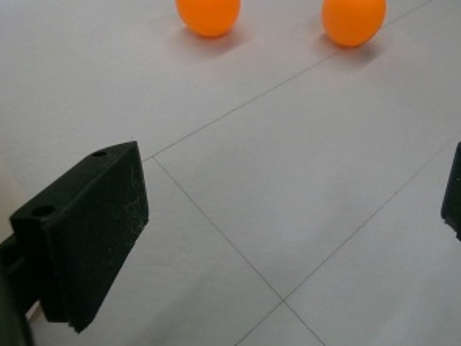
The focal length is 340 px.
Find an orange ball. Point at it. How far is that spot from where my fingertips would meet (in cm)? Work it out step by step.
Where the fingertips would meet: at (288, 173), depth: about 10.8 cm
Orange ball: at (352, 18), depth: about 20.2 cm
Ahead = object depth - fingertip depth = 20.2 - 10.8 = 9.4 cm
Right of the fingertips: about 4.3 cm
Down from the fingertips: about -9.7 cm
Total distance = sqrt(ahead^2 + right^2 + down^2) = sqrt(9.4^2 + 4.3^2 + (-9.7)^2) = 14.2 cm
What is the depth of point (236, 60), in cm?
21.0
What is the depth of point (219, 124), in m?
0.177
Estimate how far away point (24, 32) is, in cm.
21.4
